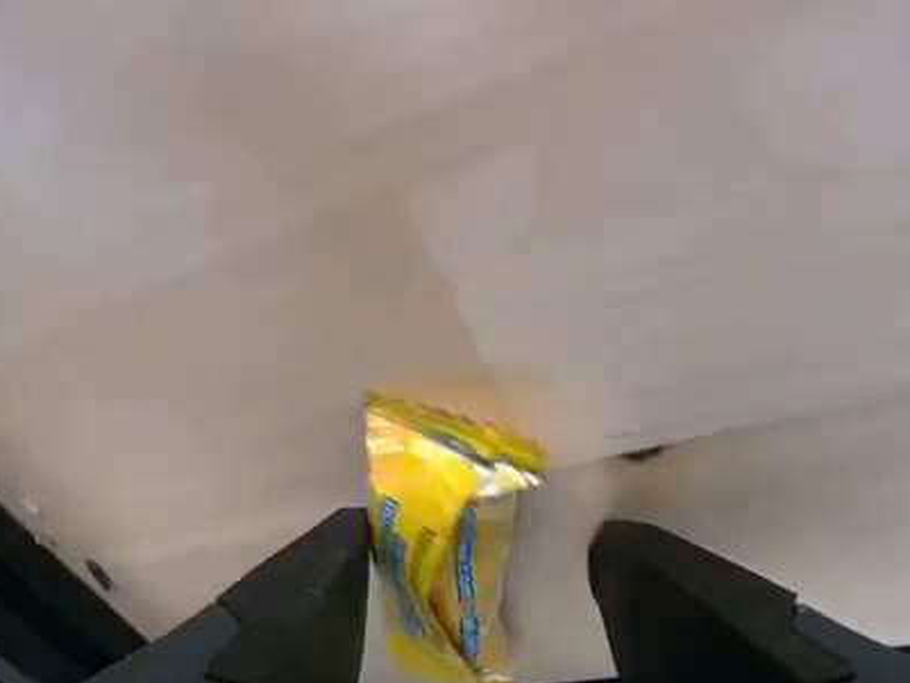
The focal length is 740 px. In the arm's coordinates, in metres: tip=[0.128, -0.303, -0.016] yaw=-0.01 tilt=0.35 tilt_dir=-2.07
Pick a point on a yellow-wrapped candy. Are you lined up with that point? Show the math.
Yellow-wrapped candy: at (450, 466)
Going straight down, the gripper lands at: (494, 543)
Gap right in the image ≈ -0.006 m
Gap up in the image ≈ 0.020 m
Image right, in the arm's axes = (cos(yaw), sin(yaw)) = (cos(-0.01), sin(-0.01)) = (1.000, -0.010)
Image up, in the arm's axes = (-sin(yaw), cos(yaw)) = (0.010, 1.000)
Move = gap right × image right + gap up × image up = -0.006 × (1.000, -0.010) + 0.020 × (0.010, 1.000) = (-0.006, 0.020) m
Target = tip + move = (0.128, -0.303) + (-0.006, 0.020) = (0.122, -0.283) m
Distance to move = √((-0.006)² + 0.020²) = 0.021 m
Lined up (within 0.02 m)? 0.021 ≥ 0.02, so no
